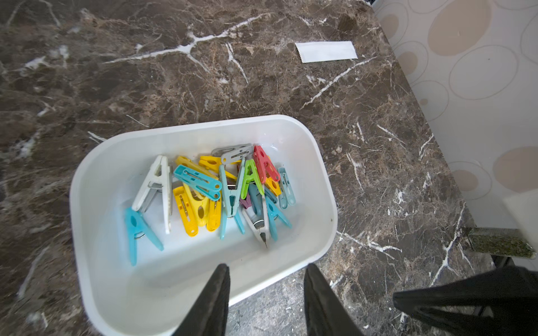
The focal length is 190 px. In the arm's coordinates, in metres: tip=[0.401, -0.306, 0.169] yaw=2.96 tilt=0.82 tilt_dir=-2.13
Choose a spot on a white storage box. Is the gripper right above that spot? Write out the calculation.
White storage box: at (139, 300)
Spot straight below the gripper: (220, 246)
Offset right in the picture ~ -0.077 m
Offset up in the picture ~ -0.041 m
Picture right, in the arm's axes = (cos(yaw), sin(yaw)) = (cos(2.96), sin(2.96)) = (-0.984, 0.181)
Picture up, in the arm's axes = (-sin(yaw), cos(yaw)) = (-0.181, -0.984)
Move = offset right * picture right + offset up * picture up = -0.077 * (-0.984, 0.181) + (-0.041) * (-0.181, -0.984) = (0.083, 0.026) m
Goal = tip + move = (0.401, -0.306) + (0.083, 0.026) = (0.484, -0.280) m
Distance to move = sqrt(0.083**2 + 0.026**2) = 0.087 m
Lined up (within 0.02 m)? 0.087 >= 0.02, so no
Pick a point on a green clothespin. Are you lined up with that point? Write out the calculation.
Green clothespin: at (251, 172)
Spot straight below the gripper: (220, 246)
Offset right in the picture ~ 0.033 m
Offset up in the picture ~ 0.087 m
Picture right, in the arm's axes = (cos(yaw), sin(yaw)) = (cos(2.96), sin(2.96)) = (-0.984, 0.181)
Picture up, in the arm's axes = (-sin(yaw), cos(yaw)) = (-0.181, -0.984)
Move = offset right * picture right + offset up * picture up = 0.033 * (-0.984, 0.181) + 0.087 * (-0.181, -0.984) = (-0.048, -0.080) m
Goal = tip + move = (0.401, -0.306) + (-0.048, -0.080) = (0.353, -0.386) m
Distance to move = sqrt((-0.048)**2 + (-0.080)**2) = 0.093 m
Lined up (within 0.02 m)? 0.093 >= 0.02, so no
